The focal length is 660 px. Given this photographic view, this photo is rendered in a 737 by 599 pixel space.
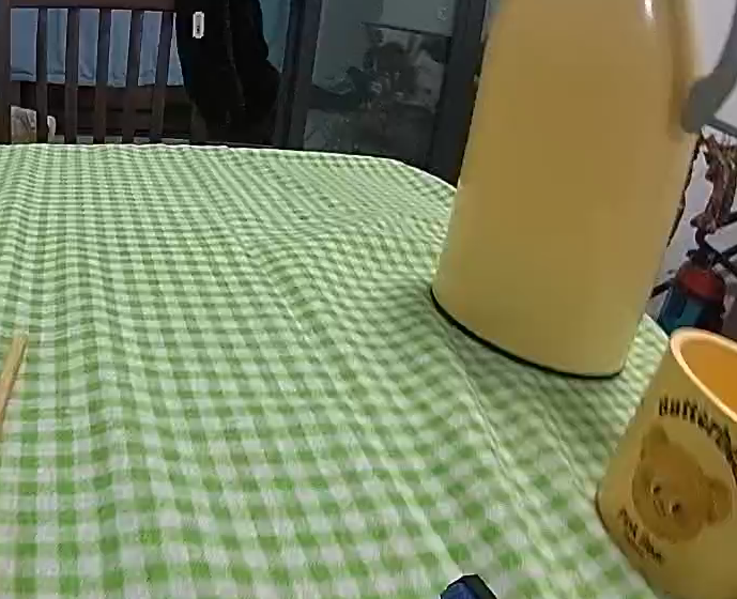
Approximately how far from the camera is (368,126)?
2.36 m

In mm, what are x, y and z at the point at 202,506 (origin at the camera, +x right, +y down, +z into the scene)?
(-54, 69, 208)

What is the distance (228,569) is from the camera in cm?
18.5

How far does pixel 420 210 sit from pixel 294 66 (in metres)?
1.64

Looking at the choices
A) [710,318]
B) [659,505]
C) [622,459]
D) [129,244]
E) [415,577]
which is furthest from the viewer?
[710,318]

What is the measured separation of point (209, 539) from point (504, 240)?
24.7 cm

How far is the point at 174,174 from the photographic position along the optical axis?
0.56 meters

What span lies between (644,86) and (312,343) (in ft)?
0.75

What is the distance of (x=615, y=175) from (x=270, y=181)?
34.2 cm

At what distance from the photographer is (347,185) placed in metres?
0.64

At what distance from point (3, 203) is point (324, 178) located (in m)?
0.32

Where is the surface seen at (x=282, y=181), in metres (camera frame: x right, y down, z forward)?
(-0.076, -0.111, 0.609)

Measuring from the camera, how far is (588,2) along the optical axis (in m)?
0.32

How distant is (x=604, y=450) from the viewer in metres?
0.31

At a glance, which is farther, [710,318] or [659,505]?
[710,318]

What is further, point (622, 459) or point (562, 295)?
point (562, 295)

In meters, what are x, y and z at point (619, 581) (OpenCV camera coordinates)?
(0.100, 0.097, 0.218)

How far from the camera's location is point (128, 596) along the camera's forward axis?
16.6cm

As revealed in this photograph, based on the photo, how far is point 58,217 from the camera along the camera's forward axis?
0.42m

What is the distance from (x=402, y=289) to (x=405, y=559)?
0.24 m

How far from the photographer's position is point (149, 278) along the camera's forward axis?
0.36 metres

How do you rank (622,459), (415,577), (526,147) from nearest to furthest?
1. (415,577)
2. (622,459)
3. (526,147)

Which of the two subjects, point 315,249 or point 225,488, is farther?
point 315,249
